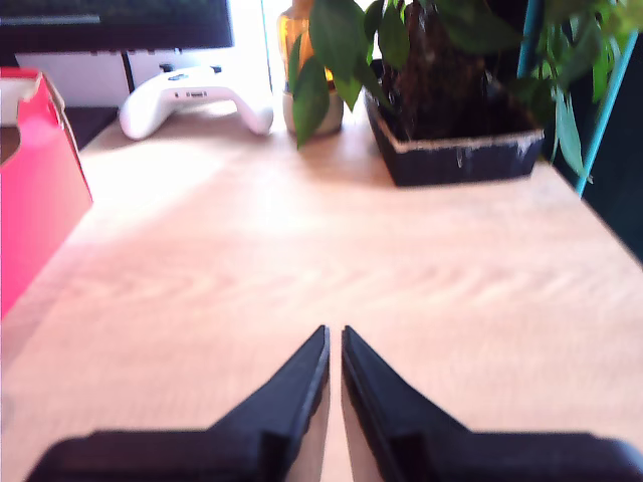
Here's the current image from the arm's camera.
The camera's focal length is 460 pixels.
Prompt: I wonder if the white game controller at (192, 100) is further away from the camera than the black plant tray at (462, 151). Reply YES or NO.
Response: YES.

Prompt: From where the camera sits, does the spot at (538, 264) lie nearer than the spot at (428, 382)? Reply YES or NO.
Response: NO.

Prompt: What's the distance to the bare wooden table at (302, 261) from the camera position?
Response: The bare wooden table at (302, 261) is at a depth of 0.312 metres.

